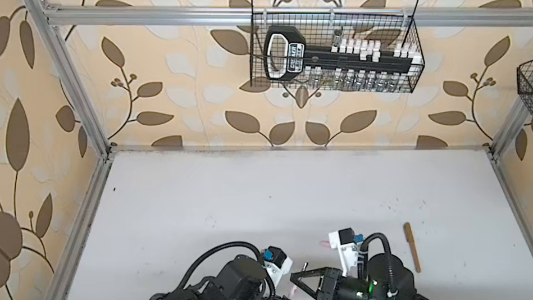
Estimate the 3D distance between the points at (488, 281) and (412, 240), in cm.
18.7
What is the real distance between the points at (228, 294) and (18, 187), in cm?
57.0
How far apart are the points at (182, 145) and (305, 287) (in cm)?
67.6
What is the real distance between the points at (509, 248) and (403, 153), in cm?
37.8
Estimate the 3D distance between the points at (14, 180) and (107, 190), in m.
0.286
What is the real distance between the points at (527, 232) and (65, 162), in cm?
122.2
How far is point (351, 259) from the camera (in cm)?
76.3
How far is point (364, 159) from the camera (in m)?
1.218
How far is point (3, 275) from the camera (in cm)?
84.6
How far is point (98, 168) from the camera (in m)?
1.245
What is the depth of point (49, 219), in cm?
100.3
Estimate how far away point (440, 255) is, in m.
0.993
